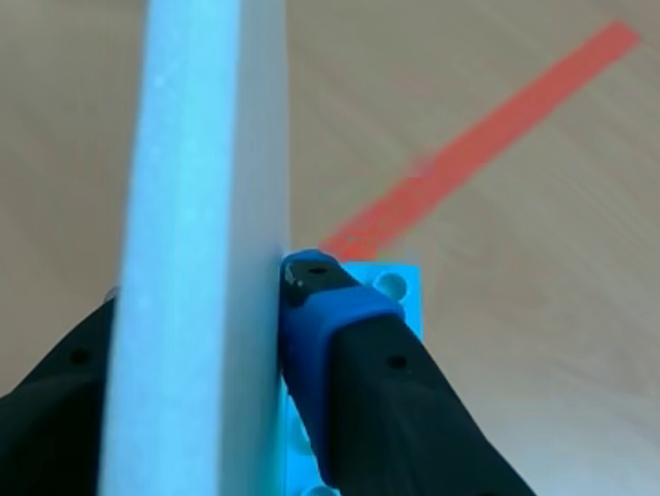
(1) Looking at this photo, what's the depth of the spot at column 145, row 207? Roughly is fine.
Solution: ~3 in
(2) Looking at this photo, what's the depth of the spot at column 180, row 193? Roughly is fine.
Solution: ~3 in
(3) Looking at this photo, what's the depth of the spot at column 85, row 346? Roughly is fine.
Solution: ~4 in
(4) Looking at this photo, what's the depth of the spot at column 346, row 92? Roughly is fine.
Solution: ~15 in
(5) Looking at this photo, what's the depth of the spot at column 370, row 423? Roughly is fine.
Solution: ~3 in
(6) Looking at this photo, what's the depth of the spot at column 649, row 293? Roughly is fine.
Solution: ~13 in
